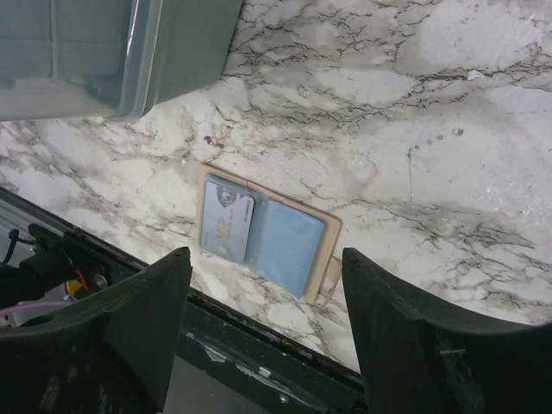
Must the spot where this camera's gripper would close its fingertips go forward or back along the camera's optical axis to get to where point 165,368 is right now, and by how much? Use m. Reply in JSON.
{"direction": "back", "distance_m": 0.037}

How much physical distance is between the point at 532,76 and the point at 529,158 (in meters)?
0.05

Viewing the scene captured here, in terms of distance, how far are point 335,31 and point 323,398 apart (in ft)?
1.31

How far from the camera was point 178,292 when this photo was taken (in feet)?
0.42

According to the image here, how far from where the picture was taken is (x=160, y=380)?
0.11m

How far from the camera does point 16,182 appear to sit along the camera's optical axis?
0.57 meters

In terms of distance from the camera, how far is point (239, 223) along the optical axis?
0.35 meters

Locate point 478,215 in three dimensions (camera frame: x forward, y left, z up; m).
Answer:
(0.253, -0.150, -0.004)

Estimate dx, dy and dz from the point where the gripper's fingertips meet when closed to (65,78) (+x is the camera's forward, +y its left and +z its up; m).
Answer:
(0.040, 0.115, 0.094)

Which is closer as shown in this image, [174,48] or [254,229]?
[174,48]

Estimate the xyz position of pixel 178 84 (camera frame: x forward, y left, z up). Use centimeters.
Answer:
(25.3, 7.6, 9.4)

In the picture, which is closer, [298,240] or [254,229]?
[298,240]

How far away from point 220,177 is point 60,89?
0.569 ft

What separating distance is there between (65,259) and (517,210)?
0.62m

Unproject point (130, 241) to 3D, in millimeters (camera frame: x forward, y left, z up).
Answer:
(480, 211, -46)

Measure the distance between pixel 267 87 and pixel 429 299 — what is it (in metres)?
0.25

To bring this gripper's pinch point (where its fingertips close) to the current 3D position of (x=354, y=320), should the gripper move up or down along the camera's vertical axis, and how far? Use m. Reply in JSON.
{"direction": "down", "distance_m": 0.021}

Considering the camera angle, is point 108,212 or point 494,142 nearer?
point 494,142

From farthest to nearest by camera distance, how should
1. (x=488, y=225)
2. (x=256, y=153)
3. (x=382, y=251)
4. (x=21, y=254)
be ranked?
(x=21, y=254) → (x=256, y=153) → (x=382, y=251) → (x=488, y=225)

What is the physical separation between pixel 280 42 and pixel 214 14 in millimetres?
56

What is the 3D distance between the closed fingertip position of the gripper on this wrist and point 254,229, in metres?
0.20

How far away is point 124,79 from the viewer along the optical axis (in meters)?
0.21

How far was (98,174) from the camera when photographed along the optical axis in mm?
454

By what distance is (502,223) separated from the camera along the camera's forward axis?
0.811 feet

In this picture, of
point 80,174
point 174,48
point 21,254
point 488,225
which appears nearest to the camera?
point 174,48

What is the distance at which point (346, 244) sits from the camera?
1.038 feet

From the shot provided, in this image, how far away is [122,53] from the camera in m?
0.21
